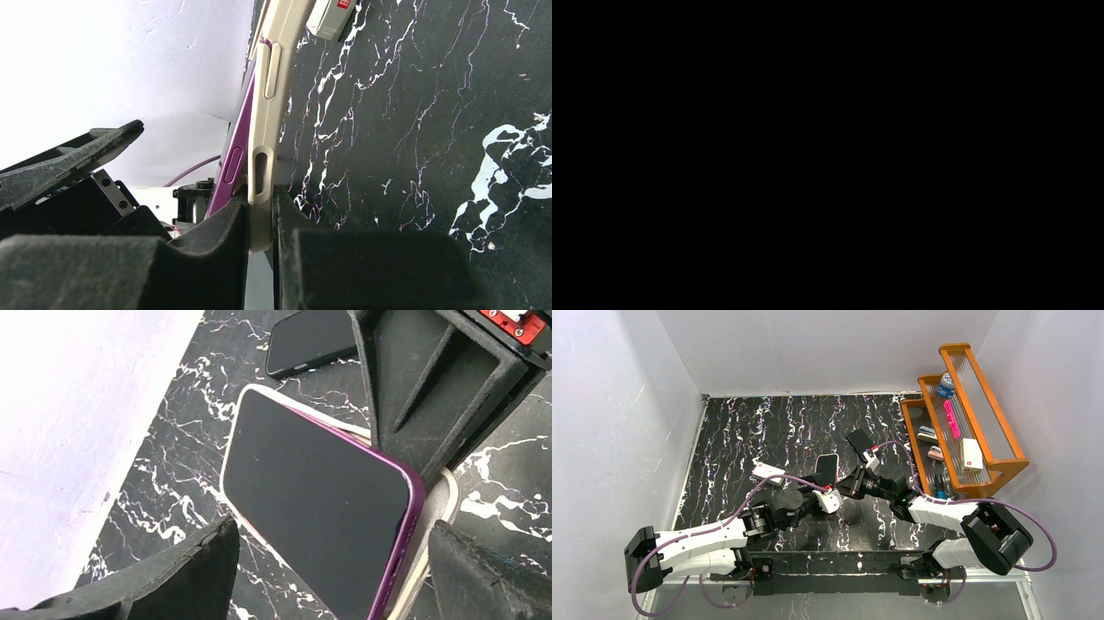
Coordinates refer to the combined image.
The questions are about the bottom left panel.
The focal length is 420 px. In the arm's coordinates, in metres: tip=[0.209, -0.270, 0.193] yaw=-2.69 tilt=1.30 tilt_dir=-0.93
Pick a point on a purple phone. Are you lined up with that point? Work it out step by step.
Purple phone: at (322, 496)
Spot straight below the gripper: (359, 536)
Error right in the picture ≈ -0.020 m
Error up in the picture ≈ 0.020 m
Picture right, in the arm's axes = (cos(yaw), sin(yaw)) = (cos(-2.69), sin(-2.69)) = (-0.900, -0.436)
Picture up, in the arm's axes = (-sin(yaw), cos(yaw)) = (0.436, -0.900)
Move = error right × picture right + error up × picture up = -0.020 × (-0.900, -0.436) + 0.020 × (0.436, -0.900) = (0.027, -0.009) m
New position = tip + move = (0.209, -0.270) + (0.027, -0.009) = (0.236, -0.279) m
Distance to move = √(0.027² + (-0.009)²) = 0.028 m
Lined up (within 0.02 m)? 0.028 ≥ 0.02, so no
